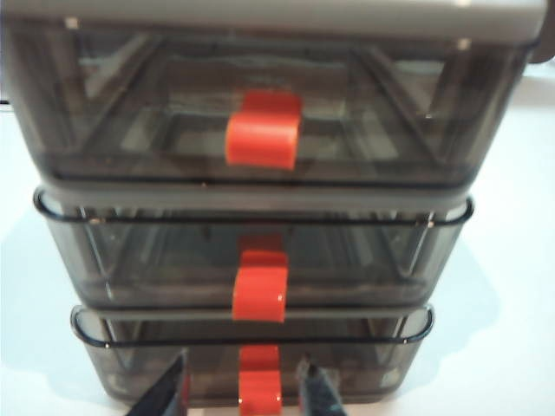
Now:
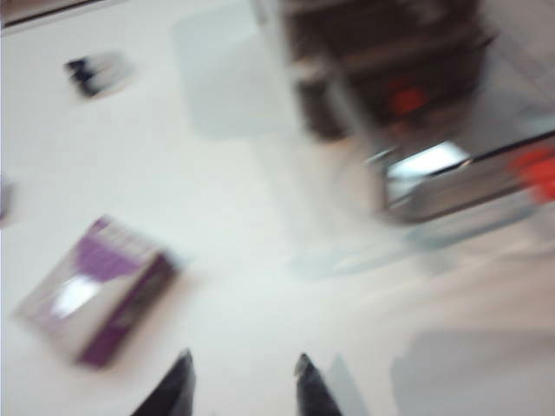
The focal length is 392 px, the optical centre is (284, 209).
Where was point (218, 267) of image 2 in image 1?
out of view
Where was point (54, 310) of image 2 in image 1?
out of view
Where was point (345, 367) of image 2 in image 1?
out of view
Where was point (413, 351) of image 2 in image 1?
out of view
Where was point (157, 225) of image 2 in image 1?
out of view
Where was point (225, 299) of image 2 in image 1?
out of view
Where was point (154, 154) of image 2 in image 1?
out of view
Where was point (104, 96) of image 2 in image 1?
out of view
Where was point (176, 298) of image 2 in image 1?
out of view
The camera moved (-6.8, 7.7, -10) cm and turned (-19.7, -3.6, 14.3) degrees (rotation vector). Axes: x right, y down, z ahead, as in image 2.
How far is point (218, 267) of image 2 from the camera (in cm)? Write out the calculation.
Match in image 1: out of view, so can't triangulate
Depth by eye ≈ 24.9 cm
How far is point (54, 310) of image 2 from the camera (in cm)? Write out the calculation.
Match in image 1: out of view, so can't triangulate
Depth by eye ≈ 21.4 cm
